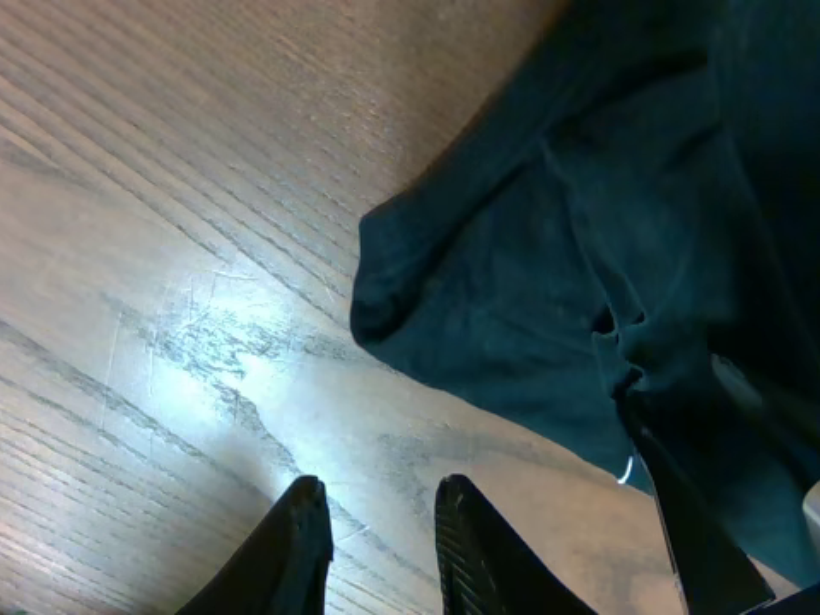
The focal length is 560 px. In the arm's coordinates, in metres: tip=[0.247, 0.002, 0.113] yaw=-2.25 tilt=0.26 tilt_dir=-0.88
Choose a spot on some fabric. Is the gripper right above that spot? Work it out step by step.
Fabric: pixel (661, 222)
Where the gripper would land: (364, 332)
Error right in the image ≈ 0.106 m
Error up in the image ≈ 0.043 m
Image right, in the arm's axes = (cos(yaw), sin(yaw)) = (cos(-2.25), sin(-2.25)) = (-0.628, -0.778)
Image up, in the arm's axes = (-sin(yaw), cos(yaw)) = (0.778, -0.628)
Move = error right × image right + error up × image up = 0.106 × (-0.628, -0.778) + 0.043 × (0.778, -0.628) = (-0.033, -0.109) m
Goal = tip + move = (0.247, 0.002) + (-0.033, -0.109) = (0.214, -0.107) m
Distance to move = √((-0.033)² + (-0.109)²) = 0.114 m
Lined up (within 0.02 m)? 0.114 ≥ 0.02, so no
